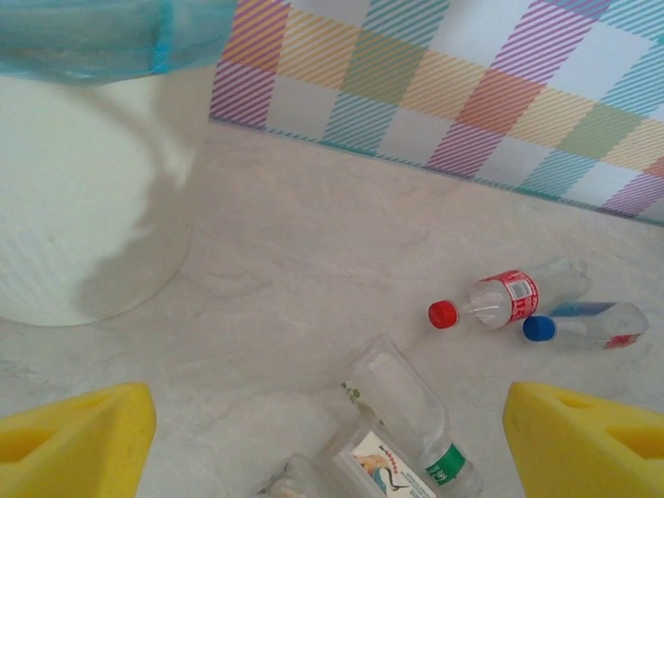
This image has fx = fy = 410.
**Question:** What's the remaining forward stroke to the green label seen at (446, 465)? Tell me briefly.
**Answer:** 16.8 cm in the pointing direction.

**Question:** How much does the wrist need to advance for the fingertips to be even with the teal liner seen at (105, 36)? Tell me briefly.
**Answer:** Roughly 11.2 cm.

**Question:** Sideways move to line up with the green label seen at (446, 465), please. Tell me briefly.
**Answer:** Just about 10.5 cm to the right.

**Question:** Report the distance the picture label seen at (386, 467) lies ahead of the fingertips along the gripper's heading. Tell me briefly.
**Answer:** 14.5 cm or so.

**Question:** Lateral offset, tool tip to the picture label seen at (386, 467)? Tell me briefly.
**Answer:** For the picture label seen at (386, 467): 4.8 cm to the right.

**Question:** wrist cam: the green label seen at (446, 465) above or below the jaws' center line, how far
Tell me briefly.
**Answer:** Moving 25.2 cm down aligns it.

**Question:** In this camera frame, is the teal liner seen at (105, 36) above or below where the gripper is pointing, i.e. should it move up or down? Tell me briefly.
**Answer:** Should be up.

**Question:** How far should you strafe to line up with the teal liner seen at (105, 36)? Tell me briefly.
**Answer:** Roughly 8.7 cm to the left for the teal liner seen at (105, 36).

